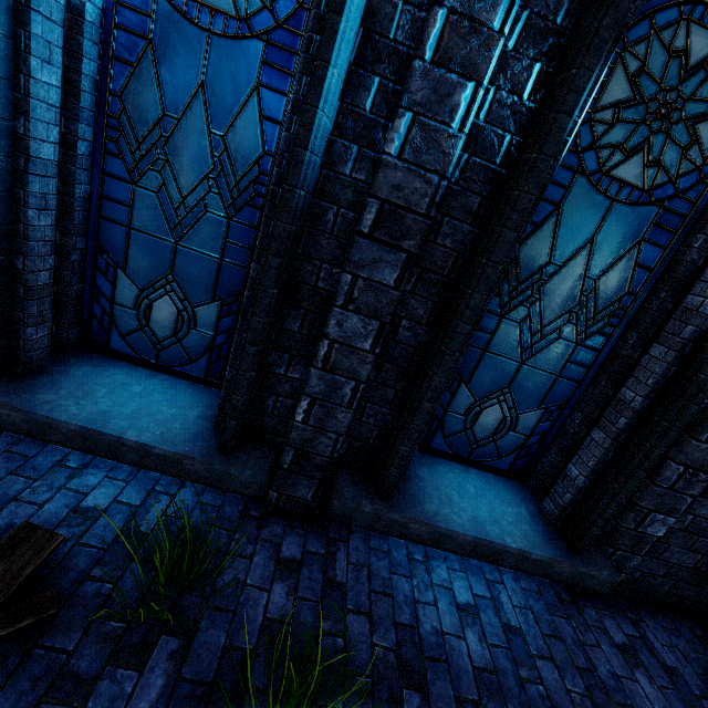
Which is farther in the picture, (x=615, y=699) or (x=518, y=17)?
(x=615, y=699)

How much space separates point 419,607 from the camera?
2.74m

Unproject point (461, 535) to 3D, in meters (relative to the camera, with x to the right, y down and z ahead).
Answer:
(0.84, 1.42, 2.76)

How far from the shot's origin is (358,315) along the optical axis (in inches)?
96.5

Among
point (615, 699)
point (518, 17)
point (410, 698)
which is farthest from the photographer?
point (615, 699)

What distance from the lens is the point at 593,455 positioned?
290 cm

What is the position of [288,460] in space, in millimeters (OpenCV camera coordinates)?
(-539, 874, 2898)

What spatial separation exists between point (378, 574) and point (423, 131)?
10.5 ft

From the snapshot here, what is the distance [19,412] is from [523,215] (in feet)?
11.4

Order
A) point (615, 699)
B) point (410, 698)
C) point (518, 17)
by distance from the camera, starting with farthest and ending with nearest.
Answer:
point (615, 699)
point (410, 698)
point (518, 17)

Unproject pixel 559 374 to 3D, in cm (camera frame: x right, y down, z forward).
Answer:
(180, 18, 310)

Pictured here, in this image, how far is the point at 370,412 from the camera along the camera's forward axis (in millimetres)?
2803

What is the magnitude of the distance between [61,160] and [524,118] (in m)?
3.05

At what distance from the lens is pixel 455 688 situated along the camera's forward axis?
2316 mm

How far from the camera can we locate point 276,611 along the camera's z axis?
7.79ft

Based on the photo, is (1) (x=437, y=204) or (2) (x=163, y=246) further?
(2) (x=163, y=246)

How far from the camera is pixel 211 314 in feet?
9.65

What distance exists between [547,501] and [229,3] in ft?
14.7

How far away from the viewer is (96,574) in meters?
2.21

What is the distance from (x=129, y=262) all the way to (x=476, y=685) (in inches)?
155

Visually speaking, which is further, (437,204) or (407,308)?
(407,308)

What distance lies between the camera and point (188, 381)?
3166 millimetres

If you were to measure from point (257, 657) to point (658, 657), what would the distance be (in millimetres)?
3466
